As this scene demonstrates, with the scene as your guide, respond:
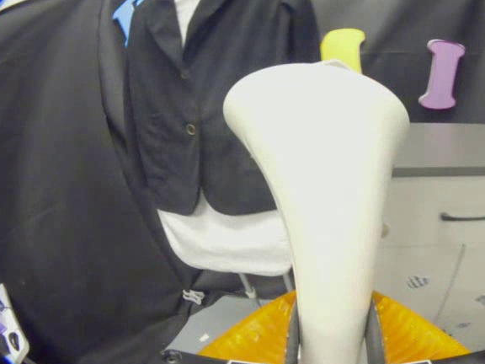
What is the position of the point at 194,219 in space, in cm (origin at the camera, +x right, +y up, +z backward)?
(-11.3, -9.5, -62.5)

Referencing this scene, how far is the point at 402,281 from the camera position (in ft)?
1.37

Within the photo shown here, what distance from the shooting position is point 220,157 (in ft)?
1.73

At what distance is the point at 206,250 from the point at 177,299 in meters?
1.04

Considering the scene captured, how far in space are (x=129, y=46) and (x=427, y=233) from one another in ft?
2.50

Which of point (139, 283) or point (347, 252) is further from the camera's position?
point (139, 283)

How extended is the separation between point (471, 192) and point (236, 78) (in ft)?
1.48

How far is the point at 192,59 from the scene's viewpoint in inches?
19.06

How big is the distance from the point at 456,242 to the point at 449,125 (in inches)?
13.66

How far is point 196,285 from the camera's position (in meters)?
1.55

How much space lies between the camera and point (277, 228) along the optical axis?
0.56 metres

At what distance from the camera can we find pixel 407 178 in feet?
1.10

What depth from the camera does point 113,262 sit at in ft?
3.94

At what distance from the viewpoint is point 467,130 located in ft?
1.48

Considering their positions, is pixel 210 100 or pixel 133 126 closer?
pixel 210 100

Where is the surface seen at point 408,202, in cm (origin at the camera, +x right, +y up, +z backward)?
(24.2, -3.5, -35.2)

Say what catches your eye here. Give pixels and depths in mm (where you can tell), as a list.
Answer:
- black jacket (212,89): 491 mm
- cream-white garment steamer (321,215)
- white garment (225,240): 618 mm

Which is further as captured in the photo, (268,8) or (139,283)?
(139,283)
